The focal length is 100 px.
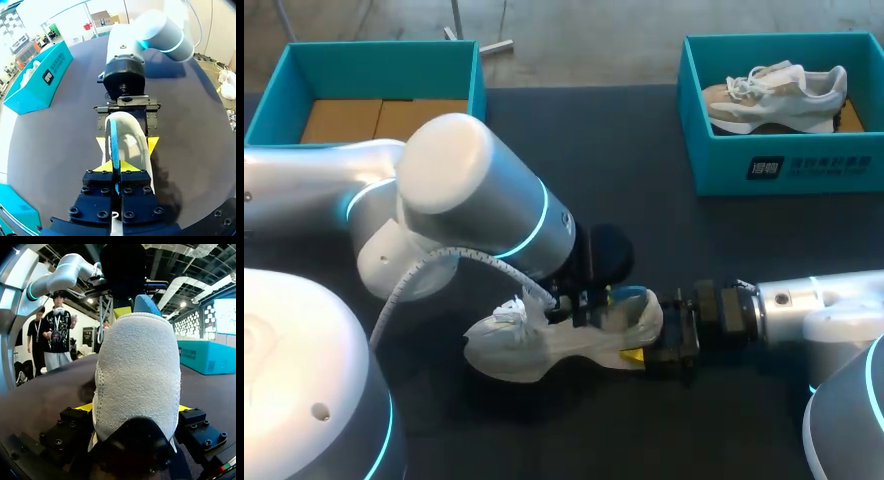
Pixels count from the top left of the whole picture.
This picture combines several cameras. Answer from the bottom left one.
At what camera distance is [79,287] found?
168.49 inches

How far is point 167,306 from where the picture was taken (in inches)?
229.96

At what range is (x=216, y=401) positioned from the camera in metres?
0.13

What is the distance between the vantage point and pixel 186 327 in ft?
18.46

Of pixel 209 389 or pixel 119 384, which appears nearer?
pixel 119 384

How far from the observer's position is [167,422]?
53mm

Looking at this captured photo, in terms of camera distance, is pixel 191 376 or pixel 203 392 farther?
pixel 191 376

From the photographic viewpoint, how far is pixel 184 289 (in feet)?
12.24

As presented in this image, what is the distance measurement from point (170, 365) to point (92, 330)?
4718 millimetres

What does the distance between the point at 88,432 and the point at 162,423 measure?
6.4 centimetres

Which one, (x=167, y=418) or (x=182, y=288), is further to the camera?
(x=182, y=288)

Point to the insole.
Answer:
(146, 304)

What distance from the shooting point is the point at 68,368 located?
41.5 centimetres

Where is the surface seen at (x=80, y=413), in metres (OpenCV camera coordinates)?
(-0.035, 0.045, 0.080)

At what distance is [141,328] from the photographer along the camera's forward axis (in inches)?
2.62

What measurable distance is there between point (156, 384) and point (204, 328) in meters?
6.97

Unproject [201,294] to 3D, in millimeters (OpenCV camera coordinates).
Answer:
(4316, -3802, 3348)

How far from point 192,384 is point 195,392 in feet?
0.17
